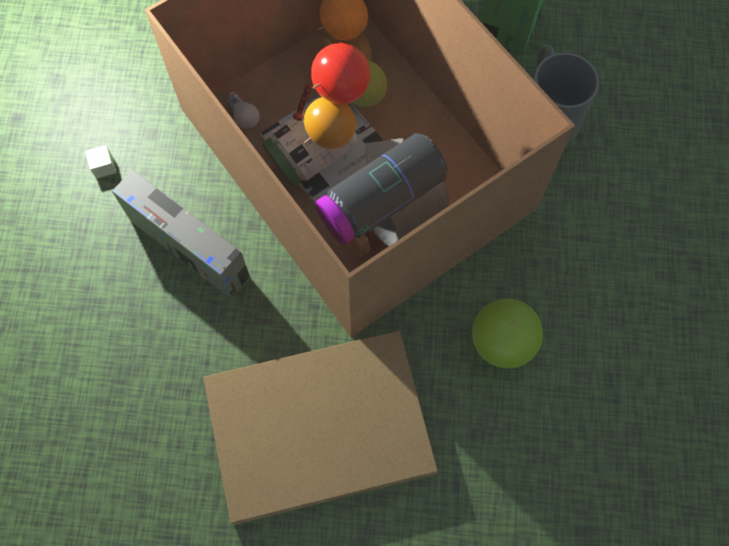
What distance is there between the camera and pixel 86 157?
1.170m

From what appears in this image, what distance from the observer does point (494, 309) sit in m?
1.025

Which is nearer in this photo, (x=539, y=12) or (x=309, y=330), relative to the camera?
(x=309, y=330)

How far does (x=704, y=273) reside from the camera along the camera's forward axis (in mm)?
1116

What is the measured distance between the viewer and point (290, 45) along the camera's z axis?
4.014ft

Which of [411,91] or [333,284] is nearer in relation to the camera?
[333,284]

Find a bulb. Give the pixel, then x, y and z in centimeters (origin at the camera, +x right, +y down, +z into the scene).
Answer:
(243, 112), at (-16.0, -21.3, 115.3)

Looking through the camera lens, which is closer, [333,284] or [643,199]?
[333,284]

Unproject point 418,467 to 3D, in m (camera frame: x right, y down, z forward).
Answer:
(0.062, 0.224, 1.002)

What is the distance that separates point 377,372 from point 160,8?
493 millimetres

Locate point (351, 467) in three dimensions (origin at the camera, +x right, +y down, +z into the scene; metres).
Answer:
(-0.015, 0.224, 1.001)

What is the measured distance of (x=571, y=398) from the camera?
105.9cm

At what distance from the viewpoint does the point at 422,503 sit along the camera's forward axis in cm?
101.6

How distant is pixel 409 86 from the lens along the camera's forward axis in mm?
1206

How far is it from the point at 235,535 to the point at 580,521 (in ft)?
1.309

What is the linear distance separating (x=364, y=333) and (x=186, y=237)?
0.248 metres

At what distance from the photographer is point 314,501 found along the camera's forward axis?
98.8 centimetres

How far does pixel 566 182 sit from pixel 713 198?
19.4cm
